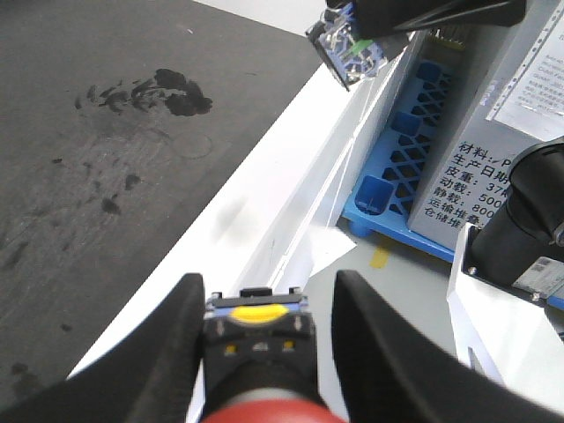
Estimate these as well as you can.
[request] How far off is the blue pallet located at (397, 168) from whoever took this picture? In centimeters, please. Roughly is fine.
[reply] 139 cm.
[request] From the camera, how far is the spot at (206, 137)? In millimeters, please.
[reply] 476 mm.
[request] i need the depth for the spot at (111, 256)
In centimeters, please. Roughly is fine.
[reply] 36 cm.
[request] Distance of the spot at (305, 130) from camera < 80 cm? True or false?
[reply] True.
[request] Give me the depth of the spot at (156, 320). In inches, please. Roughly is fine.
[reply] 4 in.
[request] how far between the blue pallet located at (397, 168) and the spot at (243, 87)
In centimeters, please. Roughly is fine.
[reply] 94 cm.
